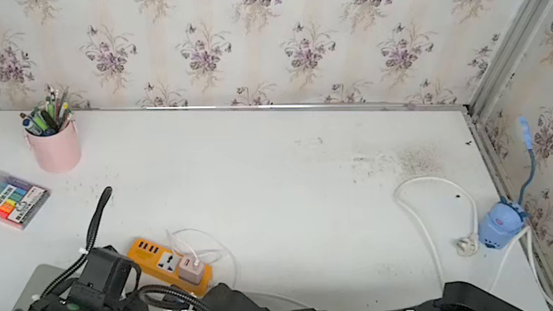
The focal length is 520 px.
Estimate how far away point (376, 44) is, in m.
1.154
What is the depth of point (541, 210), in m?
1.055
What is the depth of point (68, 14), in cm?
107.7
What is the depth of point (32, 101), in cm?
122.5
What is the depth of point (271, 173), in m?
1.104
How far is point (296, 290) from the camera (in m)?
0.934
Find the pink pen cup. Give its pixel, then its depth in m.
(61, 153), 1.062 m
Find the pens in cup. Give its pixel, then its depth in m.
(46, 121), 1.022 m
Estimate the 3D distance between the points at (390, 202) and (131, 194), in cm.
52.5
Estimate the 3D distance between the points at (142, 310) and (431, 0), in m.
0.834
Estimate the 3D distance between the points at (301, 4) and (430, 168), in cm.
44.2
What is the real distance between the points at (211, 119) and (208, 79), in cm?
9.4
